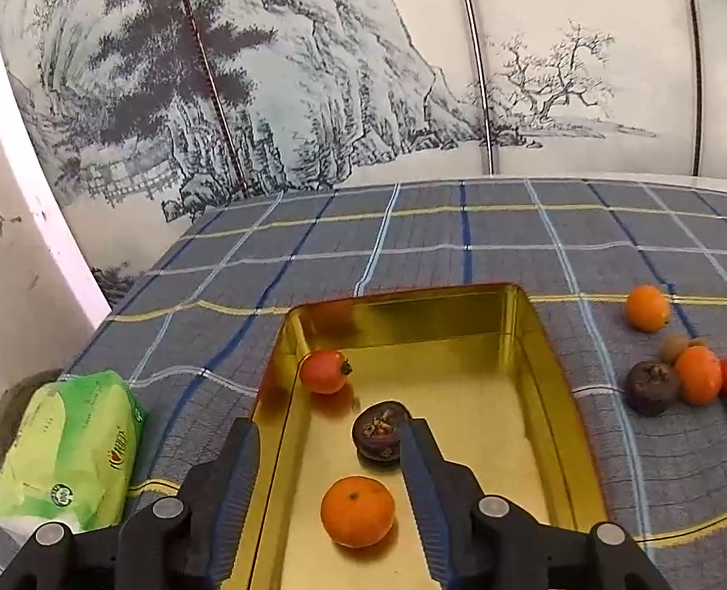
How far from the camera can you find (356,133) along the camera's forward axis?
0.74m

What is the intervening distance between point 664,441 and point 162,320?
47.6cm

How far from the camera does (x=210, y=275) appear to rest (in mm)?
495

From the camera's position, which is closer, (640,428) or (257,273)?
(640,428)

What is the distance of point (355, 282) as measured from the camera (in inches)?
16.44

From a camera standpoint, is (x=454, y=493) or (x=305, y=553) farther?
(x=305, y=553)

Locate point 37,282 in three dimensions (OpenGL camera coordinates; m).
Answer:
(-0.817, 0.049, -0.796)

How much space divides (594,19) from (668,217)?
1.388 feet

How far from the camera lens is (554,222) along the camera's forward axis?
46.6 cm

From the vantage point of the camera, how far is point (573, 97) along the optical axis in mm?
652

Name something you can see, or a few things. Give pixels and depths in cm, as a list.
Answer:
- painted landscape screen (265, 60): 65.0 cm
- red fruit (325, 372): 27.6 cm
- gold tin (546, 354): 23.1 cm
- single orange fruit (648, 307): 27.1 cm
- dark brown fruit (380, 432): 23.1 cm
- green tissue pack (72, 459): 19.6 cm

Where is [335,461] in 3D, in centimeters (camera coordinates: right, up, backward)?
(-1.6, -10.4, -24.1)

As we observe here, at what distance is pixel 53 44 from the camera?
564 mm

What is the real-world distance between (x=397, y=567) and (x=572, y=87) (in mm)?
811

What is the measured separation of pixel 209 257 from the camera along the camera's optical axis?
21.33 inches

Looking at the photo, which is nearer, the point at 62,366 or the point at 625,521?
the point at 625,521

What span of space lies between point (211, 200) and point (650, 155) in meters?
0.94

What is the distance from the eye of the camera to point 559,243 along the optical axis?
0.42 m
